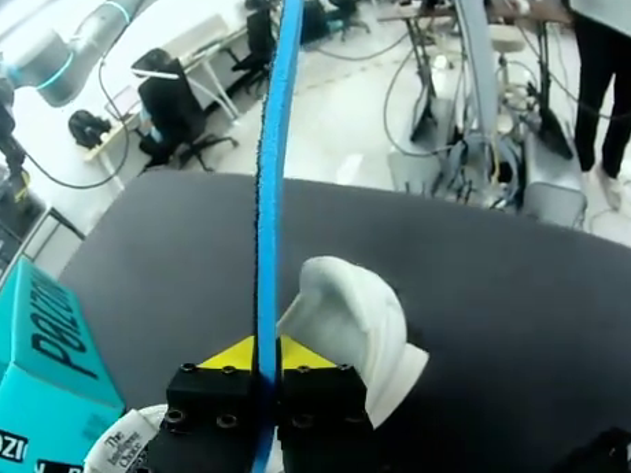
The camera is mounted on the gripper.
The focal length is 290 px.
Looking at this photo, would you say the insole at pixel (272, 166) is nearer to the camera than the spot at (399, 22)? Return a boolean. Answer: true
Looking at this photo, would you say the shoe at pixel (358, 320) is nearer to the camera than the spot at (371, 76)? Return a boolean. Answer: true
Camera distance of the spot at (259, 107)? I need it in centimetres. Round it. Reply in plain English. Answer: The distance from the camera to the spot at (259, 107) is 269 cm.
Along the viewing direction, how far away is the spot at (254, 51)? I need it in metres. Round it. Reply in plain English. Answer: From where the picture was taken, the spot at (254, 51) is about 2.60 m away.
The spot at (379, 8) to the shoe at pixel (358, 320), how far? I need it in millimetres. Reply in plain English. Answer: The spot at (379, 8) and the shoe at pixel (358, 320) sit about 5773 mm from each other.
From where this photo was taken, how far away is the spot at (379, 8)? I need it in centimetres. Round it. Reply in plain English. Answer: From the lens, the spot at (379, 8) is about 397 cm away.
